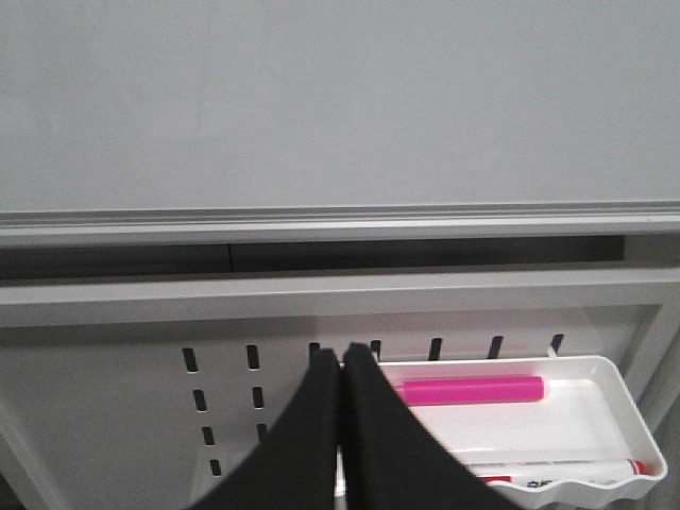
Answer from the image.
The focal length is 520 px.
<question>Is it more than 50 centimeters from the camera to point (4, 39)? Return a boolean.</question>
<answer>False</answer>
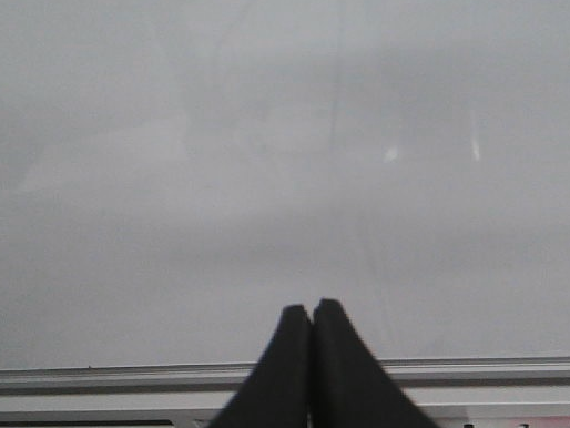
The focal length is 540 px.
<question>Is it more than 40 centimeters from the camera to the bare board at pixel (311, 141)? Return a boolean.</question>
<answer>False</answer>
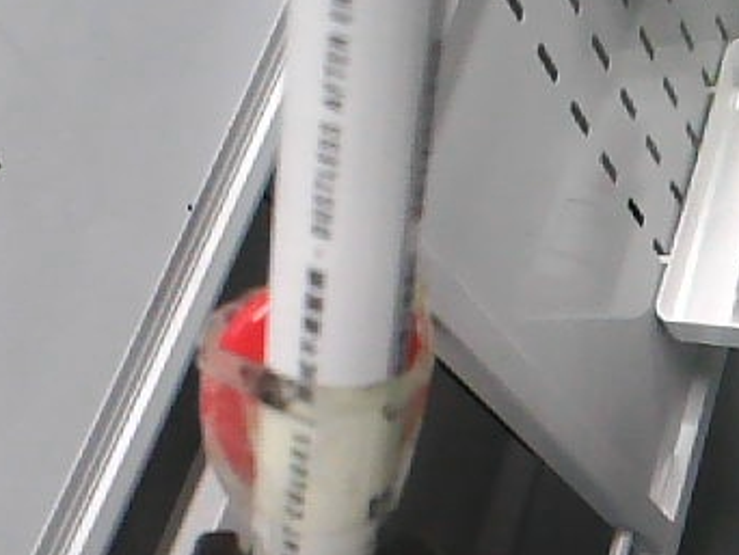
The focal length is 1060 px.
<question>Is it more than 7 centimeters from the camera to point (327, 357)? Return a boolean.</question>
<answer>True</answer>
